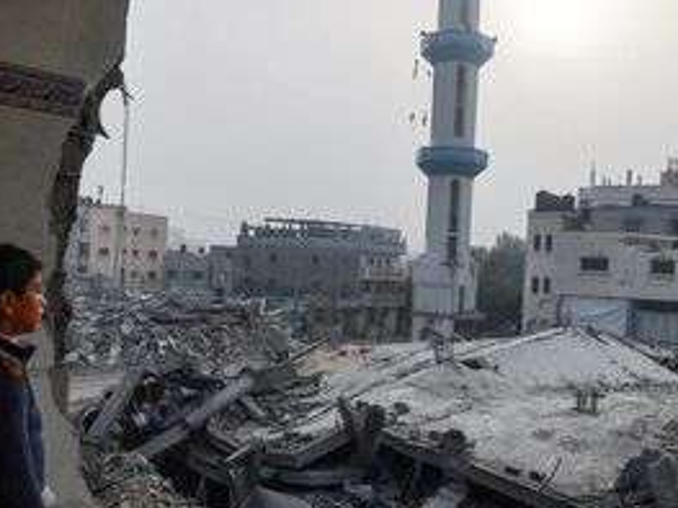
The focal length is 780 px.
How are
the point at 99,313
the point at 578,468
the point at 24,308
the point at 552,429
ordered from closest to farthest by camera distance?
the point at 24,308 → the point at 578,468 → the point at 552,429 → the point at 99,313

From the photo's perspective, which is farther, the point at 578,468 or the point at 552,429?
the point at 552,429

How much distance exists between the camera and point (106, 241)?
195 ft

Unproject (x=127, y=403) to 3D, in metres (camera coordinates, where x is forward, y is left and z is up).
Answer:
(11.57, 2.87, -2.13)

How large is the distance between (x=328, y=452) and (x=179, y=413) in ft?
8.76

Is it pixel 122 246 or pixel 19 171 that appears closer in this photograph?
pixel 19 171

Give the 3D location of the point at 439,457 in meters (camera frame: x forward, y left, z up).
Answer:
(8.91, -1.18, -2.38)

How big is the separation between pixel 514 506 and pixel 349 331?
25807 mm

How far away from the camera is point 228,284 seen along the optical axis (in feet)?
173

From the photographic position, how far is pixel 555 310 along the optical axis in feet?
115

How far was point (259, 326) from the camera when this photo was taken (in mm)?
25839

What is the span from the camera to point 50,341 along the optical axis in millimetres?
4113

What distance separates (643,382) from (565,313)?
18.9m

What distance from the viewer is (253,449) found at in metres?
9.81

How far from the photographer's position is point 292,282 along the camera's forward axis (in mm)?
50962

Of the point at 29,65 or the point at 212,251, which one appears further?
the point at 212,251

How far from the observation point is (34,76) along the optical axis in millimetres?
3832

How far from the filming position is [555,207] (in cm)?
4046

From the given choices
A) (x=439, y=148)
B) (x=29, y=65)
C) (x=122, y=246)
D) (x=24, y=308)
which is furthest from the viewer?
(x=122, y=246)

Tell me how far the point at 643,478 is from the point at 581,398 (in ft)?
15.0

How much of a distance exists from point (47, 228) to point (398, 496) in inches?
242

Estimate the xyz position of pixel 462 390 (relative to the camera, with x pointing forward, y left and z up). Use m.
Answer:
(12.84, -2.09, -2.31)

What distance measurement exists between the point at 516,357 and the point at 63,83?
12686 mm
